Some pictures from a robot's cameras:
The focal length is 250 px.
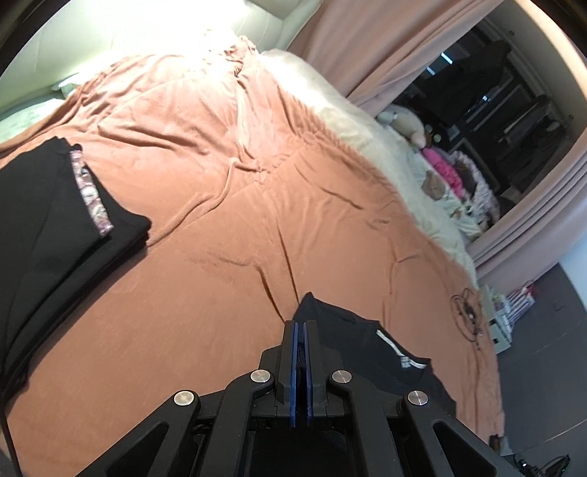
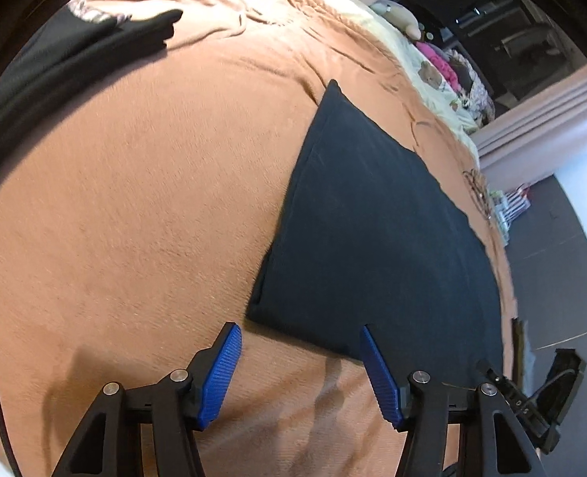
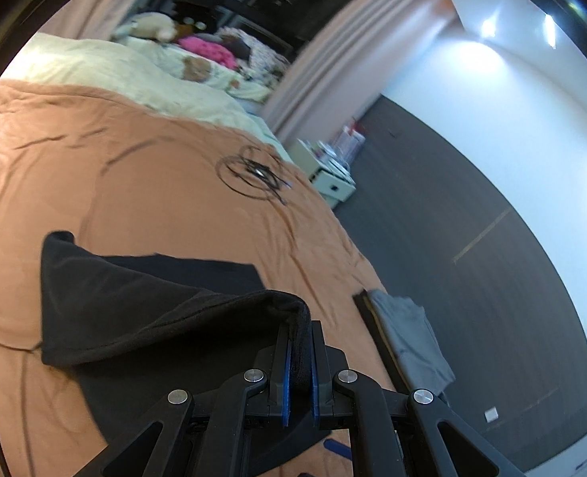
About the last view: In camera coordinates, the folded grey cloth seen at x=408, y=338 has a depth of 594 mm.
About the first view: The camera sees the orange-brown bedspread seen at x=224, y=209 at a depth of 411 mm.
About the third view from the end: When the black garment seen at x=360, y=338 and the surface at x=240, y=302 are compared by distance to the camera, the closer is the surface at x=240, y=302.
